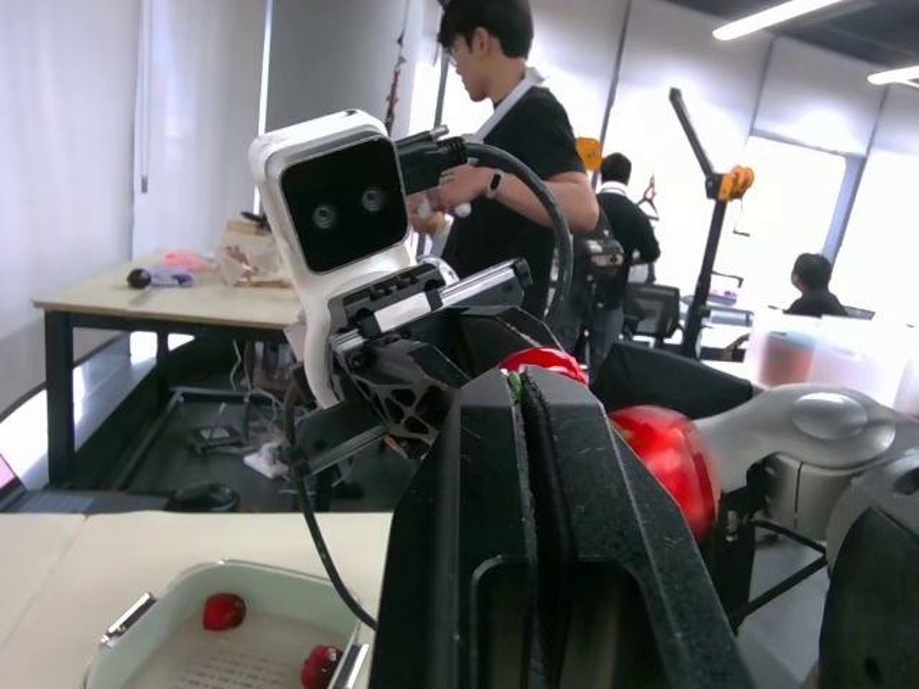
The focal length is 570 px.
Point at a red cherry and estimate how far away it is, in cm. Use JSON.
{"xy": [224, 609], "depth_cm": 42.6}
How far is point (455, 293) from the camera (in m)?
0.195
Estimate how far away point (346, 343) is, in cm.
18.4
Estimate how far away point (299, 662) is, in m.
0.420
